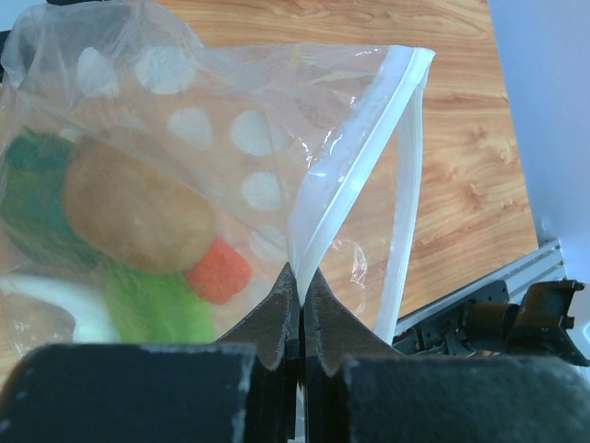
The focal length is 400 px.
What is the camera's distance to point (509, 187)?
2.051ft

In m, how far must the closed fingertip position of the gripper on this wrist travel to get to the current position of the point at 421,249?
0.378

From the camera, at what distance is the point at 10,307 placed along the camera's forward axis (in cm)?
26.1

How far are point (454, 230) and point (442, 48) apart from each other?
261 millimetres

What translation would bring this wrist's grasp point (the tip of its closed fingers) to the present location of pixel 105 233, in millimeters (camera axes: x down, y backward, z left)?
(-12, -76, 109)

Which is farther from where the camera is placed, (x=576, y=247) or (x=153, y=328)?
(x=576, y=247)

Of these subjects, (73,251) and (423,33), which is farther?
(423,33)

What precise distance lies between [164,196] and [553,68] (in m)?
0.699

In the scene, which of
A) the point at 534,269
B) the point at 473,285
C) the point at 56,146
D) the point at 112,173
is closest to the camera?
the point at 112,173

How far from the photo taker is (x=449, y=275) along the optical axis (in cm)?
51.8

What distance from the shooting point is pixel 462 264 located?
537 millimetres

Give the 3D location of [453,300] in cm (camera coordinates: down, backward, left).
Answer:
(10.4, -51.5, -20.8)

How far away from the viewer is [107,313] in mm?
262

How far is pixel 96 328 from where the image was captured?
262 millimetres

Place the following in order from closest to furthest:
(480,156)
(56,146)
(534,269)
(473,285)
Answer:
1. (56,146)
2. (473,285)
3. (480,156)
4. (534,269)

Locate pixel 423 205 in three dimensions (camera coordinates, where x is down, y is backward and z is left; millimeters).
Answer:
(-21, -504, -164)

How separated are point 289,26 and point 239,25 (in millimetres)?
61

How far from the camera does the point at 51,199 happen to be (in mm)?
244

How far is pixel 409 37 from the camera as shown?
52.5 centimetres

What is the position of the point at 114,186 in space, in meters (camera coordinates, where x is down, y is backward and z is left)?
(-0.019, -0.220, 0.099)

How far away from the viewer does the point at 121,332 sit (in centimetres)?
26.2

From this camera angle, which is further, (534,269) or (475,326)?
(534,269)

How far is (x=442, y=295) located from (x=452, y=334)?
0.049m

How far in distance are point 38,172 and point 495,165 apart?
0.595 meters

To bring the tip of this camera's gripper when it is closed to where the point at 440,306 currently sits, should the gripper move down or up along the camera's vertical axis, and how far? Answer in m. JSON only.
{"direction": "down", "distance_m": 0.090}

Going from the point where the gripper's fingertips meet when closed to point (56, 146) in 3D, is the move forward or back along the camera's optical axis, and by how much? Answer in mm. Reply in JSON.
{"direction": "forward", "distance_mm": 93}

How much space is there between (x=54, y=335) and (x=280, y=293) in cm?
22.5
